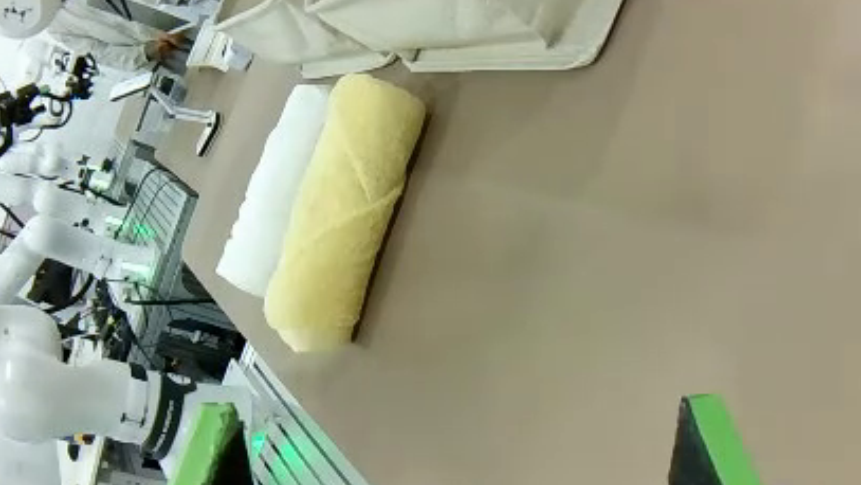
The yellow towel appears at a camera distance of 591 millimetres.
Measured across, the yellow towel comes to 75 millimetres.
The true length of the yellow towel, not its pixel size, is 221 millimetres.
